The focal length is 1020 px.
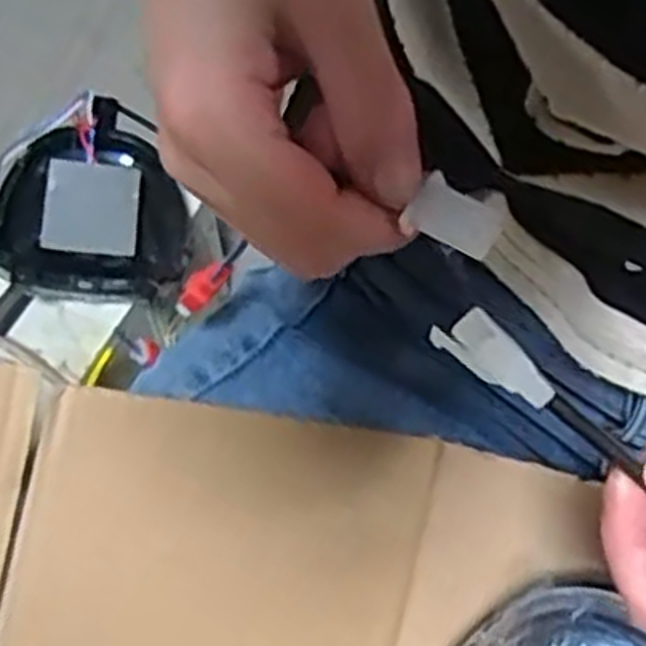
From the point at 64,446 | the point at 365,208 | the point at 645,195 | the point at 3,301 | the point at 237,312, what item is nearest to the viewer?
the point at 365,208

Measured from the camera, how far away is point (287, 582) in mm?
412

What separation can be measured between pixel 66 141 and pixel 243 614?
449 millimetres

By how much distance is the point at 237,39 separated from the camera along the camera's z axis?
0.718 feet

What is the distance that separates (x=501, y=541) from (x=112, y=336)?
379mm

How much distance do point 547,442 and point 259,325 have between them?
0.133m

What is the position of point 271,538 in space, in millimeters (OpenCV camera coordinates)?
(-20, 85, 406)

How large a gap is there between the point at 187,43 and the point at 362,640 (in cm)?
28.2

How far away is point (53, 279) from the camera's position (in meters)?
0.695

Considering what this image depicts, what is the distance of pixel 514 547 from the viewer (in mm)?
416

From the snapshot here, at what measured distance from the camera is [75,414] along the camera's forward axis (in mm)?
371

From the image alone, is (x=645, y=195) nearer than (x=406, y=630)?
Yes

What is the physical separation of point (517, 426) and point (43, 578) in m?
0.198

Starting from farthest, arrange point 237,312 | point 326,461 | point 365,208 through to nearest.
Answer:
1. point 237,312
2. point 326,461
3. point 365,208

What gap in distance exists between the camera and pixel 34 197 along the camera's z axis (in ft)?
2.360

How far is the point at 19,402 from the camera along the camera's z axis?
0.358m

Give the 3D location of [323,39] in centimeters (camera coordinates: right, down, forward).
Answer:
(0.0, -6.3, 22.2)

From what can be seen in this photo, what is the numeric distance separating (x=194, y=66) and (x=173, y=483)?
0.207 meters

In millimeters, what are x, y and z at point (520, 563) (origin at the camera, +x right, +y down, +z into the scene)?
(81, 98, 415)

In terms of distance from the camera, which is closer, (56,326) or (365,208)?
(365,208)

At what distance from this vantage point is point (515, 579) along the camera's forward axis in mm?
417

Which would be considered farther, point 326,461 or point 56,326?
point 56,326

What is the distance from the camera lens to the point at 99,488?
379mm
